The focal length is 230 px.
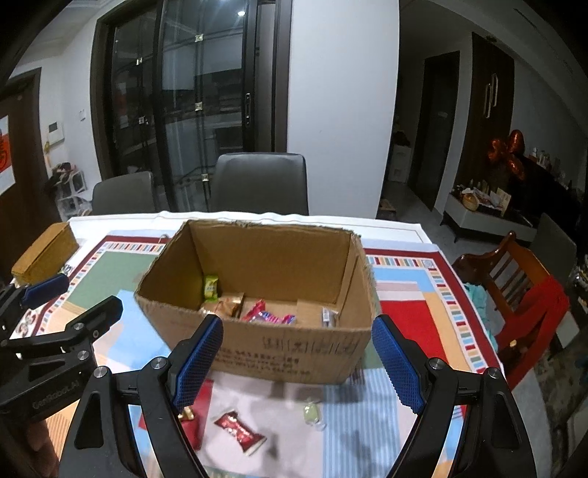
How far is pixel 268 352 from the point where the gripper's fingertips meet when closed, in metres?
0.097

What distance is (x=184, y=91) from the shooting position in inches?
41.85

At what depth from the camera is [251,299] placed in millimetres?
371

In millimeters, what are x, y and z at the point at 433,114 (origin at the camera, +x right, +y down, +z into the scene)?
(1818, -1853, 2205)

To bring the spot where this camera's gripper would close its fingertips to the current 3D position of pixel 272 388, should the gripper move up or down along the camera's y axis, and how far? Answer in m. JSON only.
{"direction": "down", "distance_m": 0.140}

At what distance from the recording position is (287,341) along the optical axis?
18.2 centimetres

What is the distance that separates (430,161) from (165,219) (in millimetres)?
3068

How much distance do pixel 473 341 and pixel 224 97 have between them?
158.4 centimetres

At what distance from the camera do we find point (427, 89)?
2126 mm

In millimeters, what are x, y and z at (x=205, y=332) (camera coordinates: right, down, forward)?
(-43, 37, 95)

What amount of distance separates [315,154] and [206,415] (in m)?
1.285

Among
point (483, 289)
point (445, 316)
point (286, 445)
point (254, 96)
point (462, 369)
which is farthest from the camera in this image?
point (254, 96)

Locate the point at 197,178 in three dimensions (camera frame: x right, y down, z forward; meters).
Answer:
(-0.721, -0.544, 1.471)

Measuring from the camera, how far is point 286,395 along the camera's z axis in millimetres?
250

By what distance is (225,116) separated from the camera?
119.0 centimetres

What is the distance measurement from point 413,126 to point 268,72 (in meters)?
2.732

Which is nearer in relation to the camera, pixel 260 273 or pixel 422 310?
pixel 260 273

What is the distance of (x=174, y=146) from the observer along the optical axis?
4.277 feet

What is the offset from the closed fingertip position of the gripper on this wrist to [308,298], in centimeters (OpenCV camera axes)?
(1.7, 3.6, 23.2)

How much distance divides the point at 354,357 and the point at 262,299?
208 millimetres

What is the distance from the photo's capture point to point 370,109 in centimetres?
102.6

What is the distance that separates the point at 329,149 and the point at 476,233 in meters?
1.951

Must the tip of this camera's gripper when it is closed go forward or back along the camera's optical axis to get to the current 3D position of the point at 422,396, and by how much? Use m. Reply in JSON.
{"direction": "back", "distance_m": 0.069}

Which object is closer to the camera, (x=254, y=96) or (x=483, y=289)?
(x=483, y=289)

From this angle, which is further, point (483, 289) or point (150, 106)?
point (150, 106)

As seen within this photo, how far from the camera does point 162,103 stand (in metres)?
1.095

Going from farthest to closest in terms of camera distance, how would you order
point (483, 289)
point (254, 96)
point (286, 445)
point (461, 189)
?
point (461, 189) > point (254, 96) > point (483, 289) > point (286, 445)
